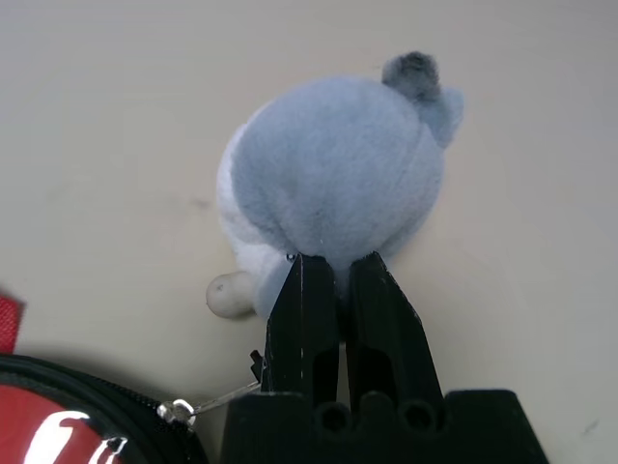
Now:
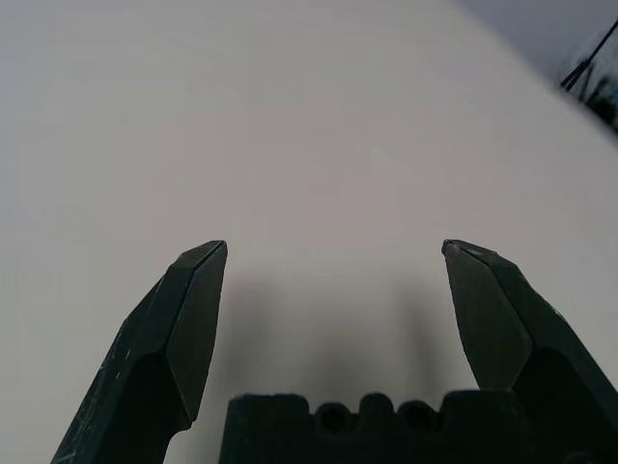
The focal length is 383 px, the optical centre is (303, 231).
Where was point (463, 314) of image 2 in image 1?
on the gripper
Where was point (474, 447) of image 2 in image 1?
on the gripper
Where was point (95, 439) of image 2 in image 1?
on the gripper
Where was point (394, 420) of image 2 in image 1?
on the gripper
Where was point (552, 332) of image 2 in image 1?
on the gripper
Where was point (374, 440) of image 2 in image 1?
on the gripper
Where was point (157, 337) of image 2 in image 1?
on the gripper
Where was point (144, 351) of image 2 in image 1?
on the gripper
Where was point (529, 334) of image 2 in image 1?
on the gripper
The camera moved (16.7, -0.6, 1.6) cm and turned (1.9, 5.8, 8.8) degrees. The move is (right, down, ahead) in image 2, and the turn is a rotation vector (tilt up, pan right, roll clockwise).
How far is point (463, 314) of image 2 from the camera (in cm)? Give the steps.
Same point in image 1: it moves with the camera, so can't triangulate
Depth ~ 11.1 cm
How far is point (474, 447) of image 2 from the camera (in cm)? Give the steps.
Same point in image 1: it moves with the camera, so can't triangulate
Depth ~ 5.5 cm
